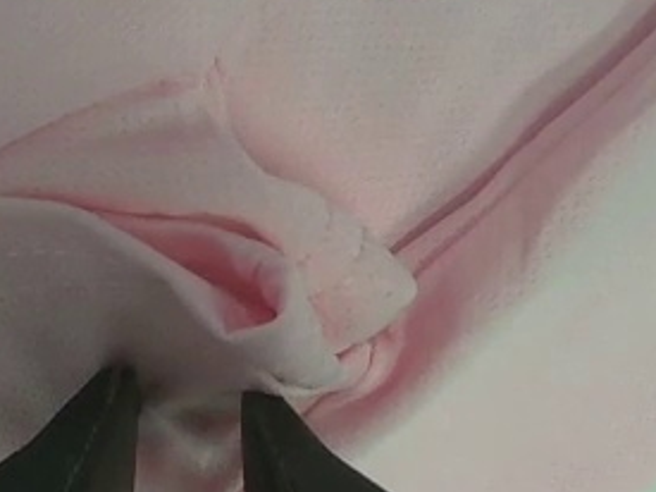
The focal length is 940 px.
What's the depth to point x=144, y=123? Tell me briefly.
Its depth is about 125 mm.
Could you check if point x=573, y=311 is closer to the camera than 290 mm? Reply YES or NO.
YES
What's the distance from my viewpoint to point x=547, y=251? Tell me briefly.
The camera is 161 mm from point x=547, y=251.
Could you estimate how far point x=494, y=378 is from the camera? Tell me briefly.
Point x=494, y=378 sits about 174 mm away.
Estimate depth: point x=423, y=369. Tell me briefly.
Looks like 165 mm.
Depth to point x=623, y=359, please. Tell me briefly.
Roughly 186 mm from the viewpoint.
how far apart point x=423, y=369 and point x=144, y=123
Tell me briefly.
Somewhere around 69 mm.
